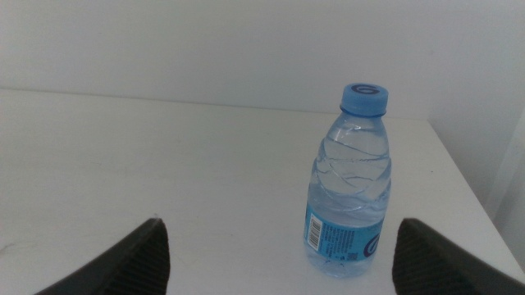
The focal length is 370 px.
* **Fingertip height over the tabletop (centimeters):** 16
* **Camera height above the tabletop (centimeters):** 25
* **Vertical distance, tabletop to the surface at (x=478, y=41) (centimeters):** 13
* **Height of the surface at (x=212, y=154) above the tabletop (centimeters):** 0
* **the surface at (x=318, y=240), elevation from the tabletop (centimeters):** 4
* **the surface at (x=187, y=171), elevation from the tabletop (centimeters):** 0
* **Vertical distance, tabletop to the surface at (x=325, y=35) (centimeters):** 12
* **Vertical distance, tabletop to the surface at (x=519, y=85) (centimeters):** 8
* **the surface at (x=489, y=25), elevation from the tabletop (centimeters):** 16
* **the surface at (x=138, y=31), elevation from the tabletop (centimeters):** 11
